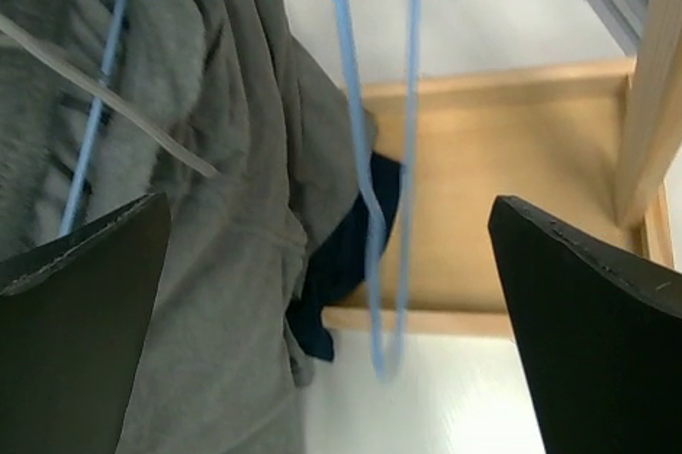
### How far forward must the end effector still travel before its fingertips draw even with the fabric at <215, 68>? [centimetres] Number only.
15.4

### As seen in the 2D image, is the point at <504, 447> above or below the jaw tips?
below

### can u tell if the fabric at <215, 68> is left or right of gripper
left

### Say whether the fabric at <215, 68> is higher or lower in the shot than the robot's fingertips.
higher

